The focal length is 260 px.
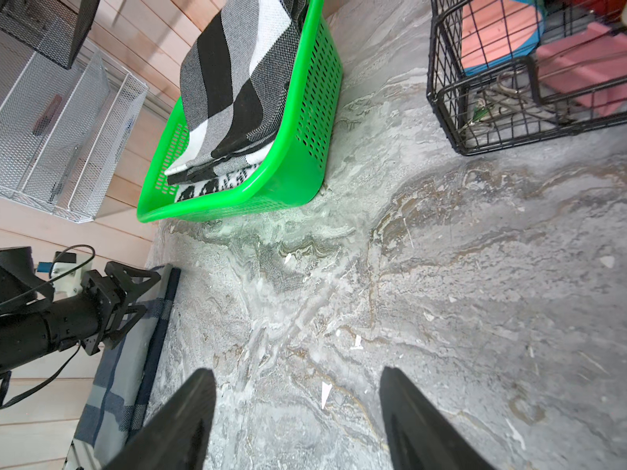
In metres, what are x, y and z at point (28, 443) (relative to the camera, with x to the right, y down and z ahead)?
(-0.563, 0.385, 0.494)

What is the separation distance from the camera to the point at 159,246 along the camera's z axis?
0.610 m

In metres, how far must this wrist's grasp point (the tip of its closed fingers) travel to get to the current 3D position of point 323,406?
0.154

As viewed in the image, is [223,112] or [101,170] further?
[101,170]

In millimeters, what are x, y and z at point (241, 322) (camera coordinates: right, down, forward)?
(-92, 103, 329)

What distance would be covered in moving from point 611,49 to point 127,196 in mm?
788

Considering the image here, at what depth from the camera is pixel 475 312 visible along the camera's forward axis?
0.582ft

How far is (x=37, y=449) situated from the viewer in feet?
1.653

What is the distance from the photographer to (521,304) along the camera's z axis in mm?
164

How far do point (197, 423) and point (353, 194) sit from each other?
232mm

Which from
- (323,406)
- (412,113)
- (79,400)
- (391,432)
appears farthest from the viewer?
(79,400)

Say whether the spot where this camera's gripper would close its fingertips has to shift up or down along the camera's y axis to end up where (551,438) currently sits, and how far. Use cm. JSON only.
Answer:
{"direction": "down", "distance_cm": 4.7}

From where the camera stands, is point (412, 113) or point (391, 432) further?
point (412, 113)

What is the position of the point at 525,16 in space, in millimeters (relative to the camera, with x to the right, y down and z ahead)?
(139, -134, 178)

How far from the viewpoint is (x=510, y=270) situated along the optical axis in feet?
0.568

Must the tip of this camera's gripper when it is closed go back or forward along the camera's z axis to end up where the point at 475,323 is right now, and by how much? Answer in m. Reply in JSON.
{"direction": "forward", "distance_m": 0.080}

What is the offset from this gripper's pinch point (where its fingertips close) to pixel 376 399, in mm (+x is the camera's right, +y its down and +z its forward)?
(50, 64, 103)

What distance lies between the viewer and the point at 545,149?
18.1 centimetres

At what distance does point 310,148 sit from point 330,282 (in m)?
0.128

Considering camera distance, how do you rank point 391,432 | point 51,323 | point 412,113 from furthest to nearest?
point 51,323, point 412,113, point 391,432

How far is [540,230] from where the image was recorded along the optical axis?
170 mm

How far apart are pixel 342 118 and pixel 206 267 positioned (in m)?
0.301

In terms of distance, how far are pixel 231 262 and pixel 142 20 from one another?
0.511 meters

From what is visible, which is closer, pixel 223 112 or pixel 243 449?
pixel 243 449

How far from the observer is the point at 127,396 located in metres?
0.397

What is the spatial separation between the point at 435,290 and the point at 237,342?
0.780 feet

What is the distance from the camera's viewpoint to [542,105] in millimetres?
159
